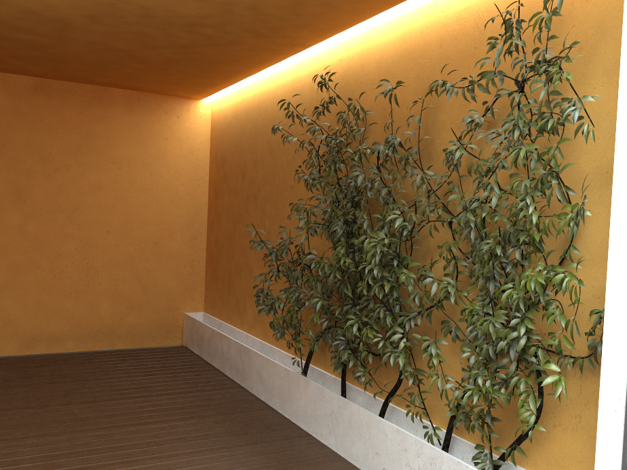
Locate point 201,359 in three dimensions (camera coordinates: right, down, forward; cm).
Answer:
(-124, 137, 658)

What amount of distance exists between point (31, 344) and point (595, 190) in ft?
19.4

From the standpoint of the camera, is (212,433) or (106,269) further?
(106,269)

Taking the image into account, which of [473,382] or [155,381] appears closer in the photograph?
[473,382]

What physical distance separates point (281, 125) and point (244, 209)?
115cm

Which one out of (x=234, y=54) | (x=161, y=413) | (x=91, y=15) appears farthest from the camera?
(x=234, y=54)

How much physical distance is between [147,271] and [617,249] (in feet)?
18.6

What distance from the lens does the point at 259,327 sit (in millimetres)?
5937

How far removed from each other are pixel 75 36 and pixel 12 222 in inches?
97.0

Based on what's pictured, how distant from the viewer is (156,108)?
7.04 meters

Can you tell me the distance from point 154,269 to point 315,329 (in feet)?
9.52

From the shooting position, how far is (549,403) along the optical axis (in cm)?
292

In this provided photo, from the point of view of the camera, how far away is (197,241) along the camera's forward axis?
7.36m

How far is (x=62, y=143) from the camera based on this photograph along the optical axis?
656cm

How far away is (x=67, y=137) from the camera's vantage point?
6587 millimetres

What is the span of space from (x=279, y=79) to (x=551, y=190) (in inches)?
144

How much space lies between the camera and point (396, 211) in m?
3.39

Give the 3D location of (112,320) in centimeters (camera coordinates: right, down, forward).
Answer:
(-232, 99, 691)

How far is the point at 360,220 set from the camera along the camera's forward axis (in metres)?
3.57

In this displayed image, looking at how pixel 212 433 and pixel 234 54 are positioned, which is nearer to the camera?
pixel 212 433

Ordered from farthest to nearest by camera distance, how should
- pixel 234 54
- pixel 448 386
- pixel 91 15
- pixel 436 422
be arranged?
pixel 234 54 > pixel 91 15 > pixel 436 422 > pixel 448 386

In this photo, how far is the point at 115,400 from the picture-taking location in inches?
198

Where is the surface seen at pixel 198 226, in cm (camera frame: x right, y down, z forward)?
(-141, -11, 735)
